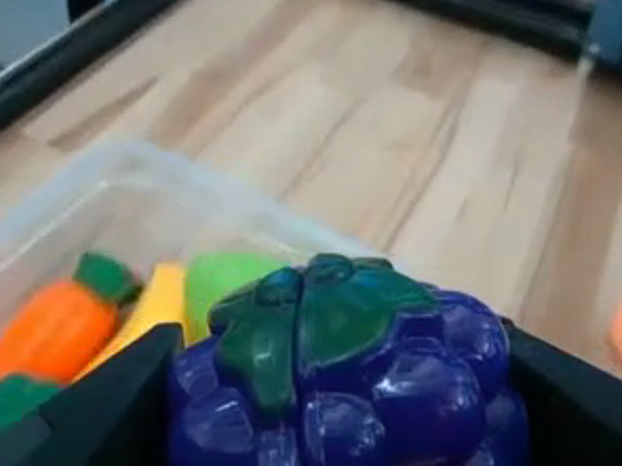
Which has the larger depth value, the surface at (490,22) or the surface at (192,182)?
surface at (490,22)
Locate a carrot and estimate the distance from the camera (centimetres).
(57,327), 28.1cm
Not the pixel distance, the real one: how far is the surface at (133,445) from the surface at (306,395) (centimetres)?
2.1
